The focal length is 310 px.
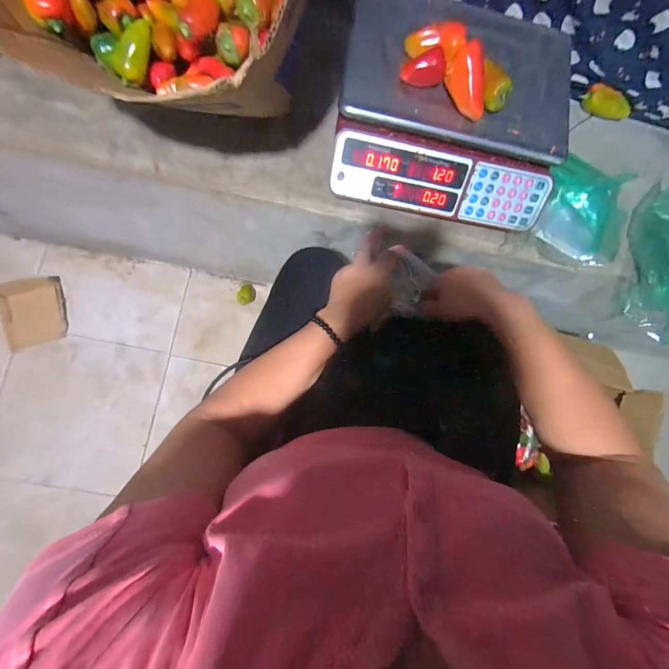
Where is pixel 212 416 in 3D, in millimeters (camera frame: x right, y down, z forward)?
(-122, 82, 306)

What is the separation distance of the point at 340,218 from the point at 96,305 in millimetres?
791

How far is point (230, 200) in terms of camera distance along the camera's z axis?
0.50 m

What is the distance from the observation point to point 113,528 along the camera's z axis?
177 mm

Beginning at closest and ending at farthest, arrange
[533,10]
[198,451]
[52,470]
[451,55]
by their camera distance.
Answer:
[198,451] → [451,55] → [533,10] → [52,470]

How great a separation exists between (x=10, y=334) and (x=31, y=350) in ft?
0.23

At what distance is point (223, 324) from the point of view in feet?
3.05

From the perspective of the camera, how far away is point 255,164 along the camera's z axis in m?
0.51

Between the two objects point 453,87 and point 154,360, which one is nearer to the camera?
point 453,87

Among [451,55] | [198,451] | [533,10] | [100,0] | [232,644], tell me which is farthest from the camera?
[533,10]

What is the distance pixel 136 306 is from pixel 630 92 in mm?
1262

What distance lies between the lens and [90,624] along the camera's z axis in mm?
130

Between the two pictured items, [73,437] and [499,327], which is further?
[73,437]

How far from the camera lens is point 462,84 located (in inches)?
16.24

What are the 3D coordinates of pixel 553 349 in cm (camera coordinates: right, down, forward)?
(23.3, 1.6, 32.7)

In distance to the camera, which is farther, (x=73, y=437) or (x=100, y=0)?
(x=73, y=437)

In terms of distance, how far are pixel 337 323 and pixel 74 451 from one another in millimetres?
889

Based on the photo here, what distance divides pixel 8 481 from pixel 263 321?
3.055 ft

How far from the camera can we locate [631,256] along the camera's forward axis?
57.4 centimetres

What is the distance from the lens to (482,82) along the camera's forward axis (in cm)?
41.0

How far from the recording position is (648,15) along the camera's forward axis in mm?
528

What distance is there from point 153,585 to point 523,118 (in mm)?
638

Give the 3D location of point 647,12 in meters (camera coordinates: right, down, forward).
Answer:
(0.532, -0.547, 0.524)
